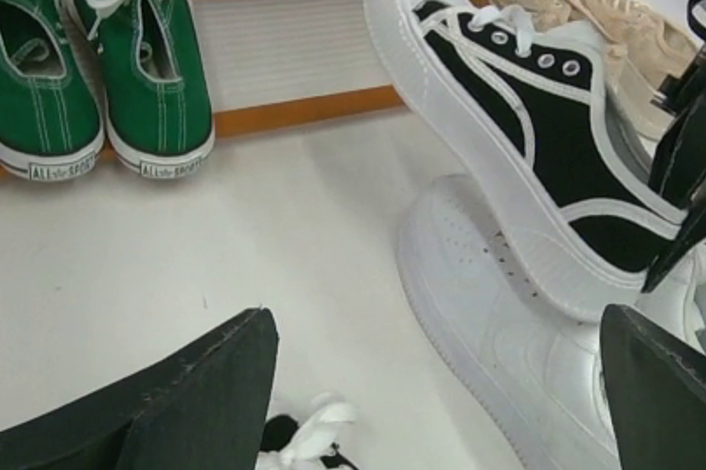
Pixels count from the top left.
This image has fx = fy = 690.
Would you say the gripper sits to the left of the plain white shoe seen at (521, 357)? (Y/N)
Answer: Y
Would the fingertips move past the plain white shoe with the gripper advancing 2 in? (Y/N)
Answer: N
